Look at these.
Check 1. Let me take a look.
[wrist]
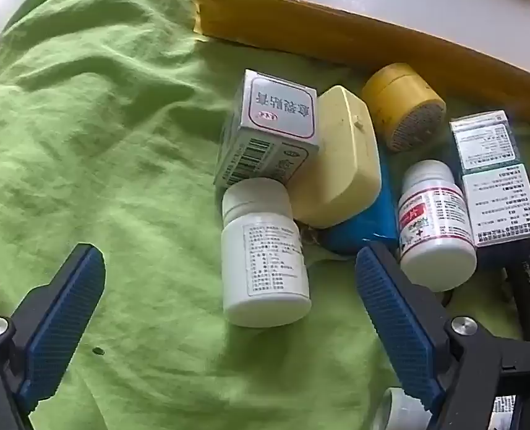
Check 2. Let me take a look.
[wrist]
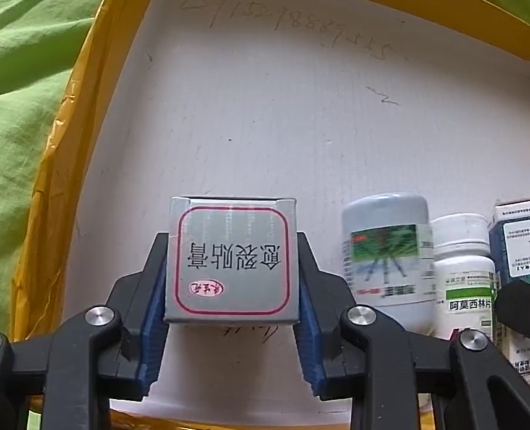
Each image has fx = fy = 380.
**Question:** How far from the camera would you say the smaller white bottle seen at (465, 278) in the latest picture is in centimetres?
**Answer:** The range from the camera to the smaller white bottle seen at (465, 278) in the latest picture is 13.9cm.

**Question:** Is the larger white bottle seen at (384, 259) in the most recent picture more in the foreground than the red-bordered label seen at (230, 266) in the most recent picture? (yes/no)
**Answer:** no

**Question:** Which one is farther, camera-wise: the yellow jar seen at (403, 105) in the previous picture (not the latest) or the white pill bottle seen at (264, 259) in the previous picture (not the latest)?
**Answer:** Depth comparison of the yellow jar seen at (403, 105) in the previous picture (not the latest) and the white pill bottle seen at (264, 259) in the previous picture (not the latest): the farther is the yellow jar.

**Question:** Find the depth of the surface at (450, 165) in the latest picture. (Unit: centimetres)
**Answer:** The photo places the surface at (450, 165) in the latest picture at a depth of 18.6cm.

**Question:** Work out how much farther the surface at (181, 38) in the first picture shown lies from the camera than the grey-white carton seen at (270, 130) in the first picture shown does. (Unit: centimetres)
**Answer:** The distance from the camera to the surface at (181, 38) in the first picture shown exceeds that to the grey-white carton seen at (270, 130) in the first picture shown by 7.0cm.

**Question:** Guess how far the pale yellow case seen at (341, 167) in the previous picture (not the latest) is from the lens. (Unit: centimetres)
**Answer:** The scene depth at the pale yellow case seen at (341, 167) in the previous picture (not the latest) is 15.6cm.

